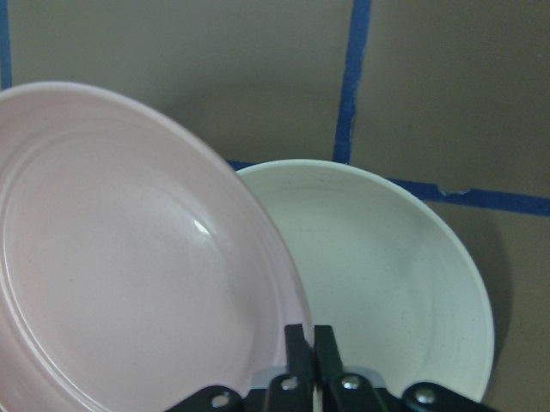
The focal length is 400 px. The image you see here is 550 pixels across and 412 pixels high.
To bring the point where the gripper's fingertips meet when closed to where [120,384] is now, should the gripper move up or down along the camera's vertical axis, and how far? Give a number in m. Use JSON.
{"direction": "down", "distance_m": 0.032}

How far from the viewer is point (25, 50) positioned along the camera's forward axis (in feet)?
0.895

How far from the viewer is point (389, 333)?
237 millimetres

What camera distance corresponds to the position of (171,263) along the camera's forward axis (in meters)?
0.179

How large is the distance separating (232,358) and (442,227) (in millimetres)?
118

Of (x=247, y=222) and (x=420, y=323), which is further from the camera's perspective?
(x=420, y=323)

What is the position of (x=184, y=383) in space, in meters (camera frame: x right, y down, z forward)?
(-0.045, 0.085, 0.192)

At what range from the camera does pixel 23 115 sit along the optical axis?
0.160 meters

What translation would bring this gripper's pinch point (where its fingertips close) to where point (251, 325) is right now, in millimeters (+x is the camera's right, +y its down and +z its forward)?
(-24, -5, 18)

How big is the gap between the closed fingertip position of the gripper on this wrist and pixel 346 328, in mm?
91

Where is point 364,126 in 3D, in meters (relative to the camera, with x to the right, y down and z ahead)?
(0.049, -0.046, 0.224)

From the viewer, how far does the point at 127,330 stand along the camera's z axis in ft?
0.638

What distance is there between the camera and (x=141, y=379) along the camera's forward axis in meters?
0.199

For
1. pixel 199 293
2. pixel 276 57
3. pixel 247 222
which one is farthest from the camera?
pixel 276 57

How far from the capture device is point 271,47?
22.9 cm

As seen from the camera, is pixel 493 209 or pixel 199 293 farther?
pixel 493 209

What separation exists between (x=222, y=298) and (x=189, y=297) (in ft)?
0.052

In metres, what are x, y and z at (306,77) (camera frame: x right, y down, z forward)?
(0.017, -0.074, 0.227)

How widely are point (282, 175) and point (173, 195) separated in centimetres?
6.6

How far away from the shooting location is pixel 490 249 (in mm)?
219

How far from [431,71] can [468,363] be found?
157mm

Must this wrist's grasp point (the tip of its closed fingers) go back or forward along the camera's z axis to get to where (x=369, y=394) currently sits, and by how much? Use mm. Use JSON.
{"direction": "back", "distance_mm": 52}

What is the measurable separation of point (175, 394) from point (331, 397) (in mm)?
112

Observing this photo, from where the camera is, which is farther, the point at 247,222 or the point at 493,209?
the point at 493,209

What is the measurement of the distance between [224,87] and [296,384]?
182 millimetres

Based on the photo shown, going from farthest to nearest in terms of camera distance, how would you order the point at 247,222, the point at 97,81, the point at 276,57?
1. the point at 97,81
2. the point at 276,57
3. the point at 247,222

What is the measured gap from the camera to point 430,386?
107mm
